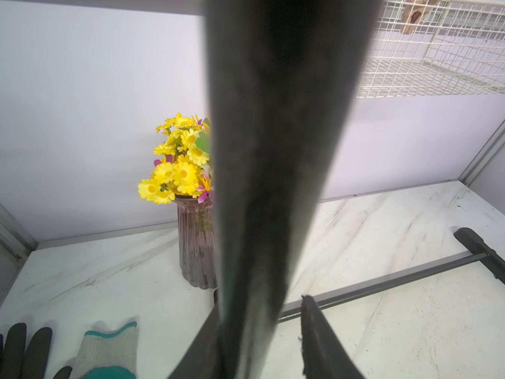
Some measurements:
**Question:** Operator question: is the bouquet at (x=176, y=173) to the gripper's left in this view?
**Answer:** Yes.

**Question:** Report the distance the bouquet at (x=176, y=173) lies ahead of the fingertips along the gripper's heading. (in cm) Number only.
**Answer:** 11.8

